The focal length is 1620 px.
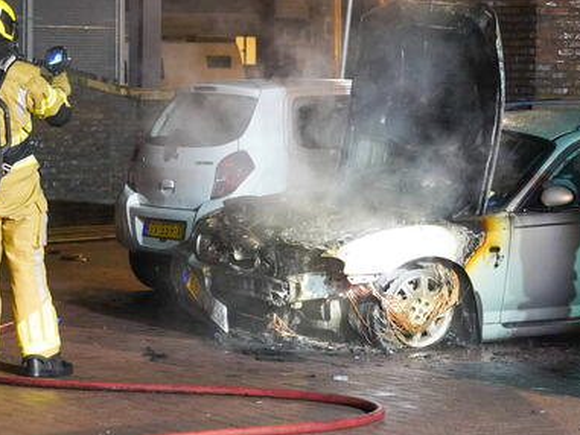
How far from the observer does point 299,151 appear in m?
11.6

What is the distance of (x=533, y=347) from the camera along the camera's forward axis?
10238mm

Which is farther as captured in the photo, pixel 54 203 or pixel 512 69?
pixel 54 203

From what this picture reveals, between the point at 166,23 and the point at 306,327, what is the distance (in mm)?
53746

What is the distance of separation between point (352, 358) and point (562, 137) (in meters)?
1.91

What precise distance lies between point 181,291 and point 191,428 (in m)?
2.85

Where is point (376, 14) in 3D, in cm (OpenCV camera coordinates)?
(58, -137, 1085)

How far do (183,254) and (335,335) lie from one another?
1283 mm

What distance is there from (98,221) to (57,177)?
2.40ft

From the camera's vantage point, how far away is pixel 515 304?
9723mm

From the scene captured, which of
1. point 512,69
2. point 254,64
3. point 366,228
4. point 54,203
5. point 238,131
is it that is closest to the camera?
point 366,228

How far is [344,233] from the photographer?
31.3 feet

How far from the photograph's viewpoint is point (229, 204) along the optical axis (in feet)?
34.5

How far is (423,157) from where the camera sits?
34.4 feet

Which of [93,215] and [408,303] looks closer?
[408,303]

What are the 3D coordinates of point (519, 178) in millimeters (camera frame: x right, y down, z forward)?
(1409, -238, 9889)

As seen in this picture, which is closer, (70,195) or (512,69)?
(512,69)

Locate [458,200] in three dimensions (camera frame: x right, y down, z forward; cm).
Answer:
(103, -11, 985)

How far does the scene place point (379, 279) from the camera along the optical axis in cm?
946

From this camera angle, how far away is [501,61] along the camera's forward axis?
397 inches

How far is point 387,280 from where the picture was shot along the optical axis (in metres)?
9.49

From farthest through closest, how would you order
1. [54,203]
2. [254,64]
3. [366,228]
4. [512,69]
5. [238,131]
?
[254,64], [54,203], [512,69], [238,131], [366,228]

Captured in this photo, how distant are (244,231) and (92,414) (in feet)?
7.74
